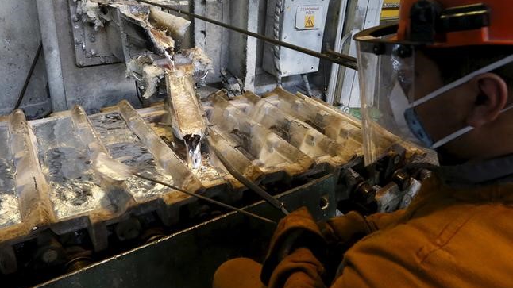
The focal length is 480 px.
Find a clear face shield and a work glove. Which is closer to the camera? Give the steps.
Clear face shield: pixel (385, 96), depth ~ 92.2 cm
Work glove: pixel (292, 242), depth ~ 103.1 cm
Depths: 92.2 < 103.1
Answer: clear face shield
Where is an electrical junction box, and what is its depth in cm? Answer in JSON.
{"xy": [295, 30], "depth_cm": 229.8}
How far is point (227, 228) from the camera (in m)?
1.19
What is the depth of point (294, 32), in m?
2.30
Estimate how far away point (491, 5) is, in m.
0.71
